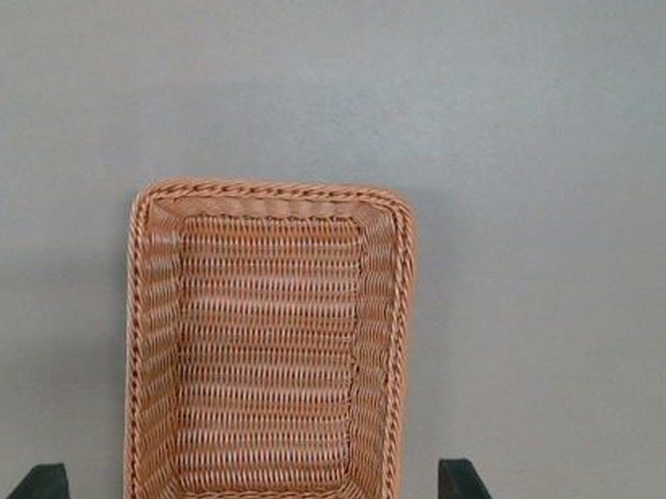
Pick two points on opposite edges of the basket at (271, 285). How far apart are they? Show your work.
Actual size: about 23.6 cm
Opposite edges: (129, 366), (403, 372)
Size in pixels = sqrt((403 - 129)^2 + (372 - 366)^2) = 274 px
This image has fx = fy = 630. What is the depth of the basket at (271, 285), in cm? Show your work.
Depth = focal length * actual size / size in pixels = 630 * 23.6 / 274 = 54.3 cm
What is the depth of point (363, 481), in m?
0.591
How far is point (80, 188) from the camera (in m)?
0.574
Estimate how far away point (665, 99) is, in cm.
58.1
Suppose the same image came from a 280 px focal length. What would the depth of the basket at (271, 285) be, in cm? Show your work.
Depth = focal length * actual size / size in pixels = 280 * 23.6 / 274 = 24.1 cm
